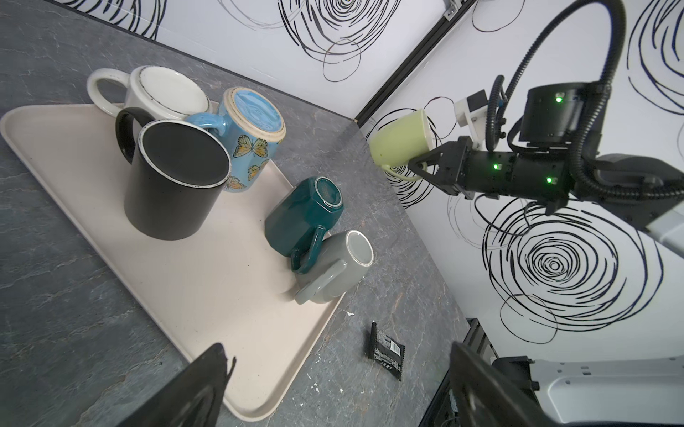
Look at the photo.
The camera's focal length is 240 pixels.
Q1. If a scanner bar swept this photo starting at its right side, which would it pass over sooner, the green mug @ (402, 141) or the butterfly mug @ (248, 123)?
1: the butterfly mug
2: the green mug
A1. 2: the green mug

Q2. If the gripper shifted slightly right, as seen from its camera, would its distance to the green mug @ (402, 141) become smaller or larger?
1: larger
2: smaller
A2. 2: smaller

Q3. Which is horizontally closer to the left edge of the image, the teal mug @ (310, 209) or the black mug @ (179, 159)?
1: the black mug
2: the teal mug
A3. 1: the black mug

Q4. If the image were mirrored left to right before planning, on which side, left or right, would the beige rectangular tray @ (212, 283) appear?
1: left
2: right
A4. 2: right

Q5. Which way should the beige rectangular tray @ (212, 283) slide to reach the nearer side edge of the photo, left or right?
1: right
2: left
A5. 2: left

